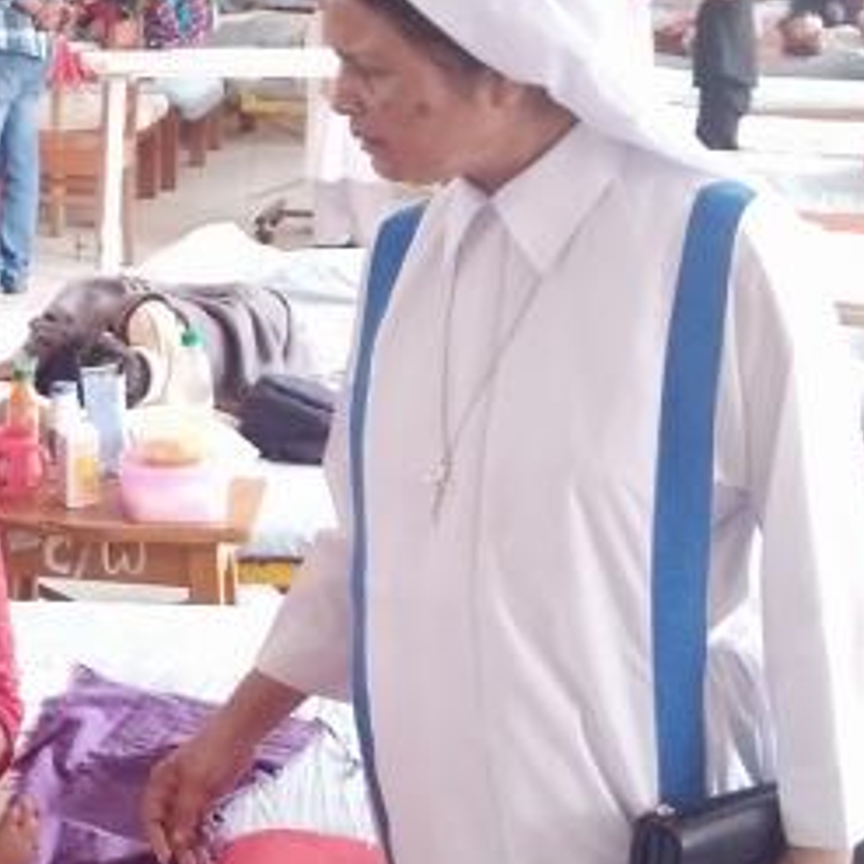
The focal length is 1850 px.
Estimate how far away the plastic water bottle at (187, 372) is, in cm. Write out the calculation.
Opposite edges: (187, 324), (180, 406)
Actual size ~ 16.1 cm
Size in the image = sqrt((187 - 180)**2 + (406 - 324)**2) = 82 px
Depth = focal length * actual size / size in the image = 1850 * 16.1 / 82 = 363.2 cm
